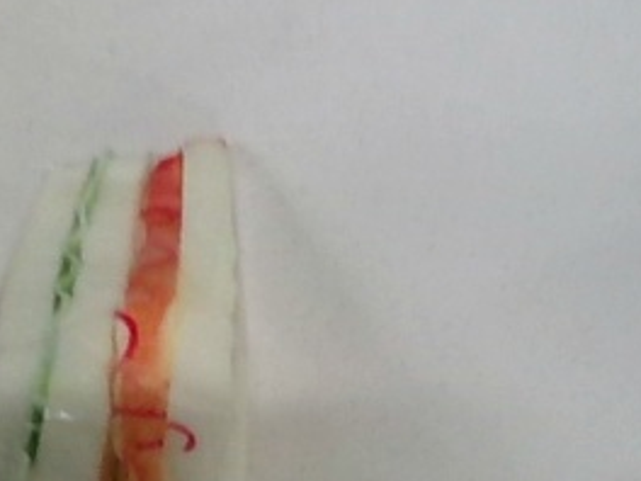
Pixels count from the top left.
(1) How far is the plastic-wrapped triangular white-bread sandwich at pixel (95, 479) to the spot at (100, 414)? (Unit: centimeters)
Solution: Approximately 1.5 centimeters
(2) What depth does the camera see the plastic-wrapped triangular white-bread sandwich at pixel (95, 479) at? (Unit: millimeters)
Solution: Approximately 169 millimeters
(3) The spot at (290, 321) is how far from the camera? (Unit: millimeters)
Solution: Approximately 240 millimeters
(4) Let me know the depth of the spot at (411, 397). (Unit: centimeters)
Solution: Approximately 24.2 centimeters
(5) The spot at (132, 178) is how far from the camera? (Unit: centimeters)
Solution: Approximately 23.5 centimeters
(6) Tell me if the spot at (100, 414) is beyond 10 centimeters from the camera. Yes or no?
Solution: Yes
